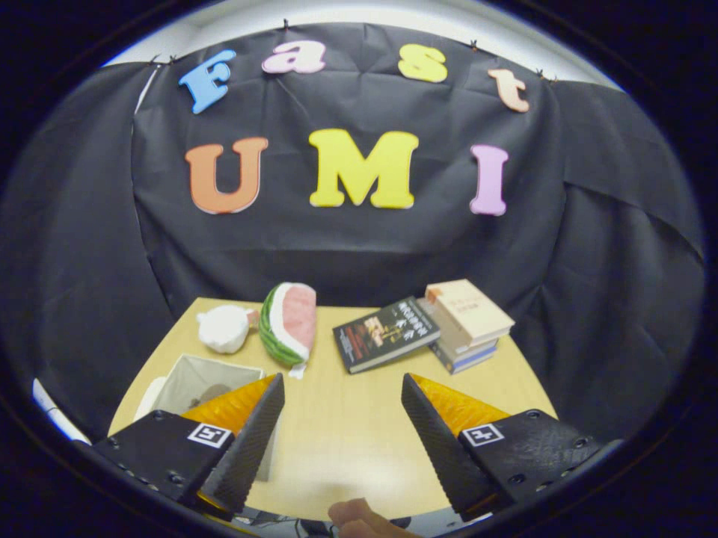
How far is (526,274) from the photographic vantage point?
92.5 centimetres

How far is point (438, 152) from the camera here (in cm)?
74.6

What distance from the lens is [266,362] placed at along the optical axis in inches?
22.89

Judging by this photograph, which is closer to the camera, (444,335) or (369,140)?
(444,335)

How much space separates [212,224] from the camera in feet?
2.62

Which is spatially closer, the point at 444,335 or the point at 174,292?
the point at 444,335

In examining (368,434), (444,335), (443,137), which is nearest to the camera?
(368,434)

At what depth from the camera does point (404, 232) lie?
33.49 inches

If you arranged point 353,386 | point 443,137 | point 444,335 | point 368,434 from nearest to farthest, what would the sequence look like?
point 368,434, point 353,386, point 444,335, point 443,137

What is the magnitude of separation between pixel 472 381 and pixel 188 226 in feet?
3.81

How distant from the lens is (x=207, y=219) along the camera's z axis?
2.589ft

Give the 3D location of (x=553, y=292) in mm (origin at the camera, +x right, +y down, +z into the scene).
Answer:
(899, 117, 830)

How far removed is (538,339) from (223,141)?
1.66 meters

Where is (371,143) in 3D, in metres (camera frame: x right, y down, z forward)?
(0.046, -0.497, 0.729)

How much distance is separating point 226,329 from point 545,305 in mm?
1272

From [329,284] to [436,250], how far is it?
433 millimetres

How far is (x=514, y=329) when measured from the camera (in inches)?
40.53

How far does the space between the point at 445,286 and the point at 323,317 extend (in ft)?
1.39

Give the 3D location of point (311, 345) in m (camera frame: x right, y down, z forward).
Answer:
(-0.120, 0.223, 0.578)

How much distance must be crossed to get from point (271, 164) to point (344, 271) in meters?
0.53

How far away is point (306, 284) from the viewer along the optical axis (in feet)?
3.01

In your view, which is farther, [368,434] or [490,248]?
[490,248]

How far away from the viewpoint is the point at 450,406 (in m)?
0.10
